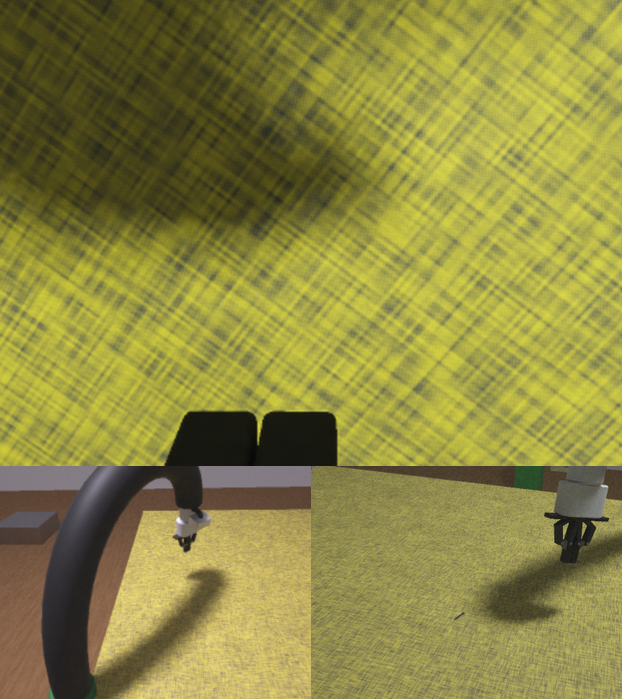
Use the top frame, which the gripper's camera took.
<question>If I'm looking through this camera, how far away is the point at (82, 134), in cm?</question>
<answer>approx. 23.1 centimetres</answer>
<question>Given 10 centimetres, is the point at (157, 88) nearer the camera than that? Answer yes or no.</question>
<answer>no</answer>
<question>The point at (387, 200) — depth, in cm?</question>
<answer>approx. 22.4 centimetres</answer>
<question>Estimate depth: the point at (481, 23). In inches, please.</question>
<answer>approx. 8.1 inches</answer>
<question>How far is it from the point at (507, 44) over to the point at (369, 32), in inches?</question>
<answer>approx. 1.2 inches</answer>
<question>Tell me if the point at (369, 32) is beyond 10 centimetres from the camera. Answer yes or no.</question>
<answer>yes</answer>
